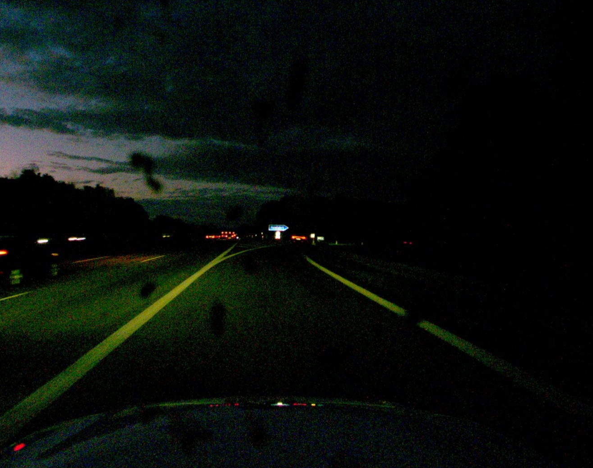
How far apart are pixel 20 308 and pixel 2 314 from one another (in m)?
0.65

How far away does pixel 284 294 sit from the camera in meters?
10.5

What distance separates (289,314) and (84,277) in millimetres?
9693

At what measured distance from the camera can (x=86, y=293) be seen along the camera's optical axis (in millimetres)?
10465

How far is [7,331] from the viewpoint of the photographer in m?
6.30

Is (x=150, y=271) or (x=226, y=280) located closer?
(x=226, y=280)

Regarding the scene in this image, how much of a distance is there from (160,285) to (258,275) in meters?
3.77

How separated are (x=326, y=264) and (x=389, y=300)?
413 inches

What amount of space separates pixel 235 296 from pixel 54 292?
4793 mm

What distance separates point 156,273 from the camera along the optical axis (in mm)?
15332

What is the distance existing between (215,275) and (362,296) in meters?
6.30

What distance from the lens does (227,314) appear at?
7.83 meters

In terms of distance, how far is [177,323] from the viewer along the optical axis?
7.06 m

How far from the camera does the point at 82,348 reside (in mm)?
5452

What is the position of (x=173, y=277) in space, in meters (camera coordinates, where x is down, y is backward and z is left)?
(1.45, -14.33, 4.15)

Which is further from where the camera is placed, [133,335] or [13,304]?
[13,304]

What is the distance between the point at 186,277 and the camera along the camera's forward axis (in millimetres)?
14326

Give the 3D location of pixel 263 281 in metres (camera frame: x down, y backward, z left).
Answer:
(1.41, -13.07, 1.04)

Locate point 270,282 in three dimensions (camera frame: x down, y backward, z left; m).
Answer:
(1.42, -13.00, 0.83)

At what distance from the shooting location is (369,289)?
11.7 meters

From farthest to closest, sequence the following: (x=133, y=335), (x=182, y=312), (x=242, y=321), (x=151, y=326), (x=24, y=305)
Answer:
1. (x=24, y=305)
2. (x=182, y=312)
3. (x=242, y=321)
4. (x=151, y=326)
5. (x=133, y=335)

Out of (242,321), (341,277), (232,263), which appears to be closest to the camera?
(242,321)

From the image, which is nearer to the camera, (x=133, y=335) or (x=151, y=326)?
(x=133, y=335)
